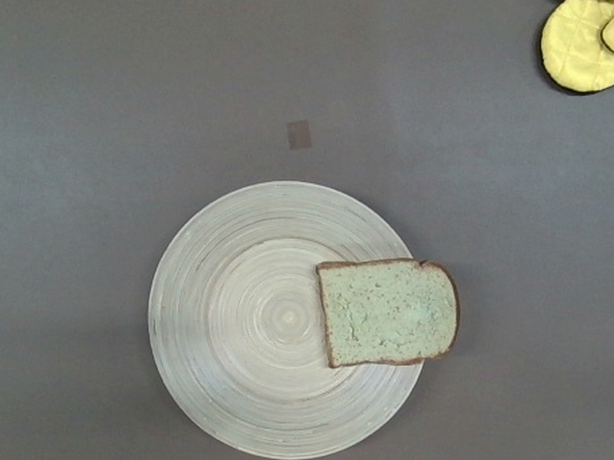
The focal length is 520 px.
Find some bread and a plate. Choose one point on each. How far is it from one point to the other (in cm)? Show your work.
Bread: at (392, 310), depth ~ 54.1 cm
Plate: at (235, 317), depth ~ 58.9 cm
Offset in the image plane ~ 16.9 cm
Depth offset = 58.9 - 54.1 = 4.8 cm
Total distance = sqrt(offset in the image plane**2 + depth offset**2) = sqrt(16.9**2 + 4.8**2) = 17.6 cm
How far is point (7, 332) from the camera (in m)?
0.61
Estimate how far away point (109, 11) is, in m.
0.56
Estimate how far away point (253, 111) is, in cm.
57.2
